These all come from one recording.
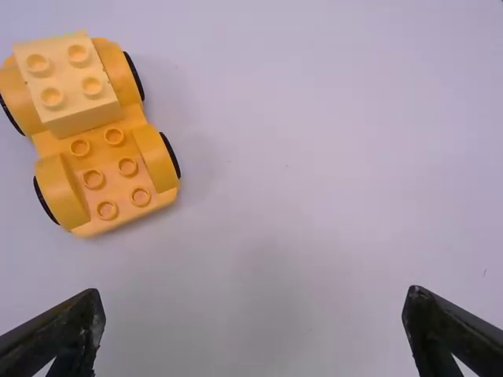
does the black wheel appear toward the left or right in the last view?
left
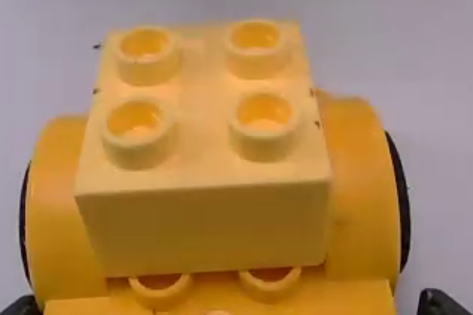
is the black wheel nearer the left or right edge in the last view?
right
